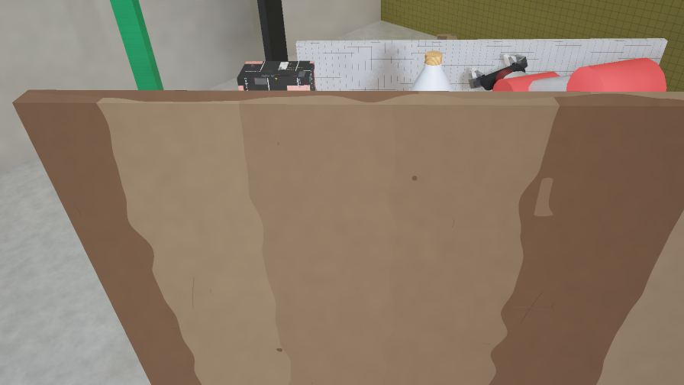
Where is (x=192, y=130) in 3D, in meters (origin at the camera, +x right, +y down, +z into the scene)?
(-0.107, -0.045, 0.362)

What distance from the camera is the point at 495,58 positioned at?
1377 mm

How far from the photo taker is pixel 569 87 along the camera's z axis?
0.87 m

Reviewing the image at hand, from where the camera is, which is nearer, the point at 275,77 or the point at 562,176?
the point at 562,176

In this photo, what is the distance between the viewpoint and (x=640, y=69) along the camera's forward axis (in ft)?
2.65

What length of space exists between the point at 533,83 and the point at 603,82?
0.655 ft

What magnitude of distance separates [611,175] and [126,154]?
353 millimetres

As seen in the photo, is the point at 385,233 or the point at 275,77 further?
the point at 275,77

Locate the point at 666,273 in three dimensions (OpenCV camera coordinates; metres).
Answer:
(0.262, 0.066, 0.407)

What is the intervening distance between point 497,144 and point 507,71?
0.85 metres

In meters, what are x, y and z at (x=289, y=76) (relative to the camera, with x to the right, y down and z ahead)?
(-0.085, -0.189, 0.817)

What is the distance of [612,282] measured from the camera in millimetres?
418

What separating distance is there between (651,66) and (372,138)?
0.68 meters

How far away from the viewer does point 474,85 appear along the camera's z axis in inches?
46.55

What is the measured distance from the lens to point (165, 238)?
434 millimetres

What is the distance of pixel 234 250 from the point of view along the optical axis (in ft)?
1.43

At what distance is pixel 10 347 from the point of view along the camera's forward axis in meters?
1.89

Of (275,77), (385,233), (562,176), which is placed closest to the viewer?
(562,176)

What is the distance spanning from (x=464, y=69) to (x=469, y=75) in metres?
0.21

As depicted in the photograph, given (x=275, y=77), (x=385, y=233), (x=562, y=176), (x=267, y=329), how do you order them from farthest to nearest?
(x=275, y=77), (x=267, y=329), (x=385, y=233), (x=562, y=176)

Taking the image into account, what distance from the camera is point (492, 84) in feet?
3.79

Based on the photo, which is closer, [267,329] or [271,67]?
[267,329]

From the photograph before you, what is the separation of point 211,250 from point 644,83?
0.73 meters
